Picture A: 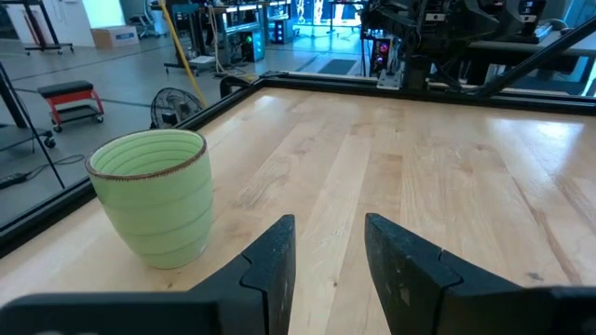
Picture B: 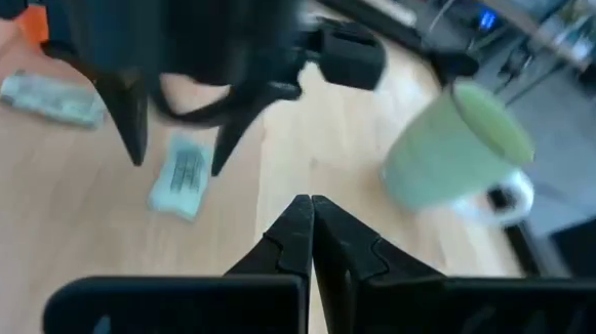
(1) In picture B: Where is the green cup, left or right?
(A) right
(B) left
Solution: (A)
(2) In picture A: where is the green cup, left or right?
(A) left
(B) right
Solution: (A)
